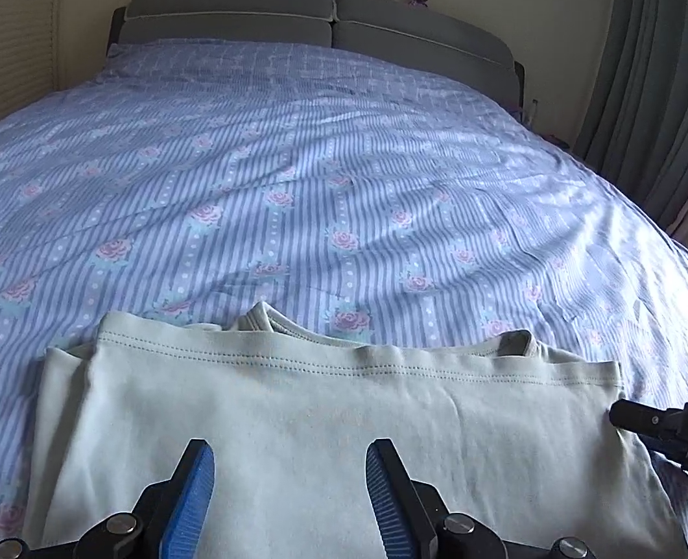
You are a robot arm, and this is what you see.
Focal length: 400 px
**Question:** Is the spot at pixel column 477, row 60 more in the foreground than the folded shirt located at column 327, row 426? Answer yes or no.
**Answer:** No

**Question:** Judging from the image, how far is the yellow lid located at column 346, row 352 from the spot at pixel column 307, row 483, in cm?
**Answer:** No yellow lid visible

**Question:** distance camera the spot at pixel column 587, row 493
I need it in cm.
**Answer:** 16.4

